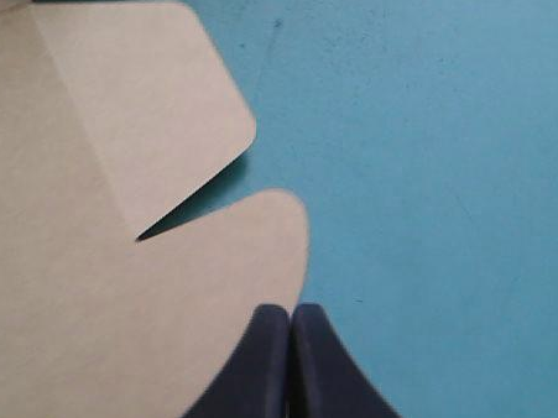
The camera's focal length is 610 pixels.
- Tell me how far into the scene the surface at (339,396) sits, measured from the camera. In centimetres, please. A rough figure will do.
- 9 centimetres.
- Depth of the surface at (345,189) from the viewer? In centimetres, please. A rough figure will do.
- 41 centimetres.
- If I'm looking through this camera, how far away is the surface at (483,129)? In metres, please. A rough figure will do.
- 0.45 metres.
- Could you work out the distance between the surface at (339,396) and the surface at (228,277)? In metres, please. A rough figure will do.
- 0.28 metres.
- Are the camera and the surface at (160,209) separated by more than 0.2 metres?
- Yes.
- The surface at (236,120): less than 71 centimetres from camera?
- Yes.
